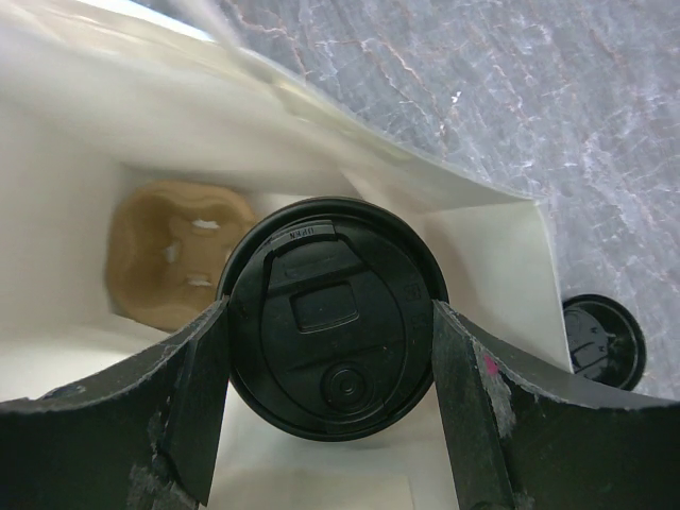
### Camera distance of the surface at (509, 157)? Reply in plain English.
Looking through the camera, the surface at (509, 157) is about 38.5 cm away.

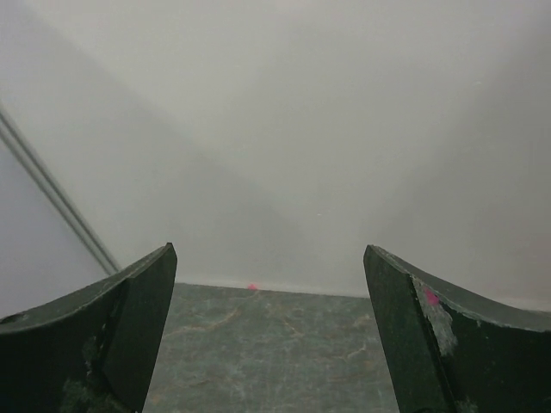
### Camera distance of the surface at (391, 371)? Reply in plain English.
Looking through the camera, the surface at (391, 371) is about 11.7 cm away.

